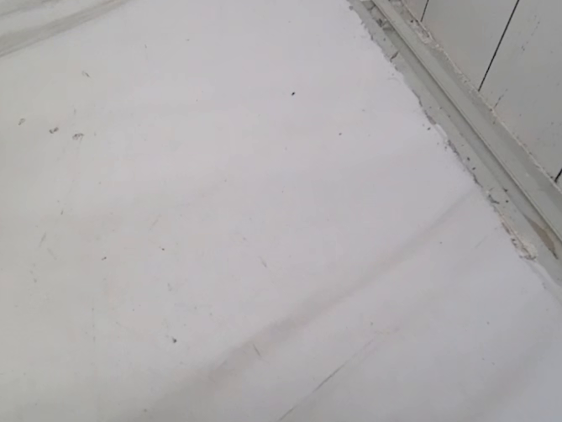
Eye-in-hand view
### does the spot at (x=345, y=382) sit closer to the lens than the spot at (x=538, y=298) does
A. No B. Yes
B.

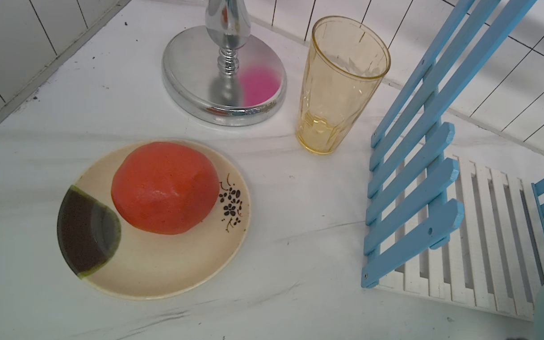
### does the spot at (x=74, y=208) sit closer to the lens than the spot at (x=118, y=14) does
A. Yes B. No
A.

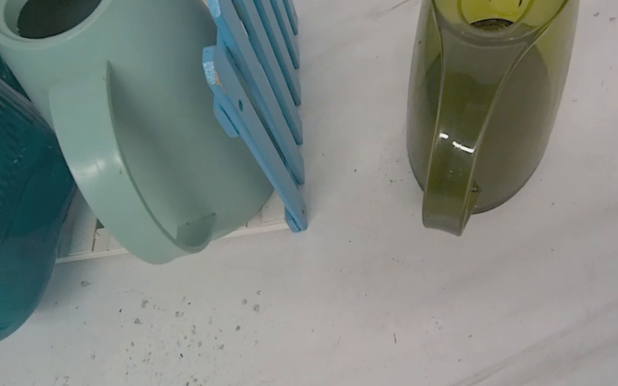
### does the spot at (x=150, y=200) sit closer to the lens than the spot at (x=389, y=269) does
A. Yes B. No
A.

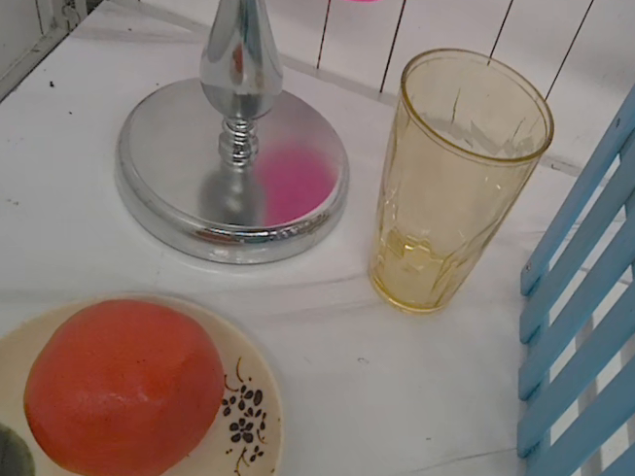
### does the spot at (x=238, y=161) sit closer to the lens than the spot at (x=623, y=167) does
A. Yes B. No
B.

